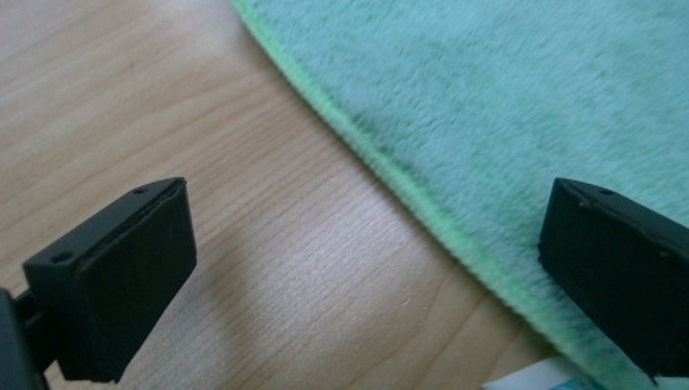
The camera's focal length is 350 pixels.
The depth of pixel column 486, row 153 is 0.11 m.
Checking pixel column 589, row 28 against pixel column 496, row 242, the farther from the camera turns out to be pixel column 589, row 28.
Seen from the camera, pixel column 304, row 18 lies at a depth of 0.14 m.
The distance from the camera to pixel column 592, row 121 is 0.11 m.
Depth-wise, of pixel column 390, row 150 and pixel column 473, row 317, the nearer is pixel column 473, row 317.
